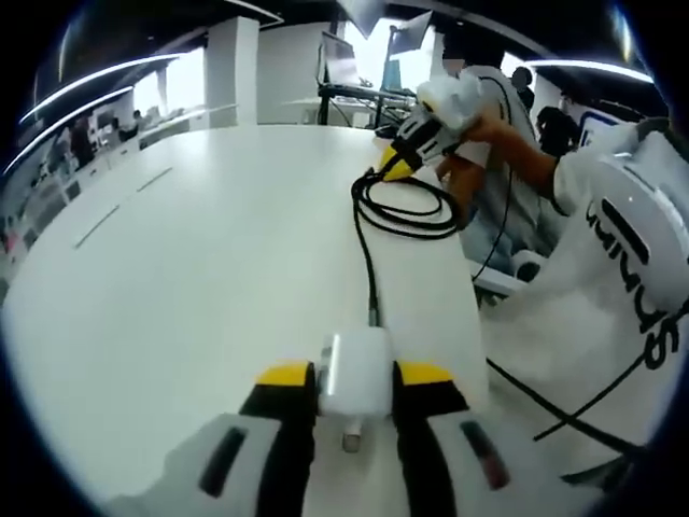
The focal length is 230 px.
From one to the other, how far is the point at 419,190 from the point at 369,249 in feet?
0.577

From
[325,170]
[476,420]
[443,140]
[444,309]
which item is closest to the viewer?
[476,420]

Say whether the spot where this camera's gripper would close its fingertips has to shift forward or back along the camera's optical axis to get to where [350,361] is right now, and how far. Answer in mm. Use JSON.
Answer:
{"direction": "back", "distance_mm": 29}

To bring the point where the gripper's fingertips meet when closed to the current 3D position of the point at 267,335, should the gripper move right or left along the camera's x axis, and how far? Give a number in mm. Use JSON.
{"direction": "left", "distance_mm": 53}

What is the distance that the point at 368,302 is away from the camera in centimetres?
16.7

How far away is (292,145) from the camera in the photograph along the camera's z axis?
465mm

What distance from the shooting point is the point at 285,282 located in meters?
0.178

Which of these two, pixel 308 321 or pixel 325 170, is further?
pixel 325 170

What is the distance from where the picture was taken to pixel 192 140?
1.918ft

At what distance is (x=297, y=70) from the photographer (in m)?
3.417

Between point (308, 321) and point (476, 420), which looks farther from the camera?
point (308, 321)

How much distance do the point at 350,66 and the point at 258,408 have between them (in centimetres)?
112.1

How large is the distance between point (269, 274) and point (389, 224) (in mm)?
141

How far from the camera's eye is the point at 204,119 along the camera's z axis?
2165mm

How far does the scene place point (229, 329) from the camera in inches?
5.57

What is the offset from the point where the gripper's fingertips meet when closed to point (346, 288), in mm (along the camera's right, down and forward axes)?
(1, -26, 55)

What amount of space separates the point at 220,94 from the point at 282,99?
138.8 centimetres

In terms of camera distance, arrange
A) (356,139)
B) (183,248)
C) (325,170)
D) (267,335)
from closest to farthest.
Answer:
(267,335), (183,248), (325,170), (356,139)

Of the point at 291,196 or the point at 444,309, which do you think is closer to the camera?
the point at 444,309

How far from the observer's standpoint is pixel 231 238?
0.214m

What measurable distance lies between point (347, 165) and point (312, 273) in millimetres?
264

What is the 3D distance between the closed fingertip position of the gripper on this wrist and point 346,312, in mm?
40

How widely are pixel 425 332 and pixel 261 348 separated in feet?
0.383

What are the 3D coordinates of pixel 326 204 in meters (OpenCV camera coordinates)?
(-0.027, -0.066, 0.275)

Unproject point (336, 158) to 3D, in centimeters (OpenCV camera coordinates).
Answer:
(-2.3, -18.8, 40.5)

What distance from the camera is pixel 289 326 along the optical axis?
150mm

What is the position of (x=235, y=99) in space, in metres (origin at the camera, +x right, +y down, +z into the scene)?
(-2.111, -2.935, 3.075)
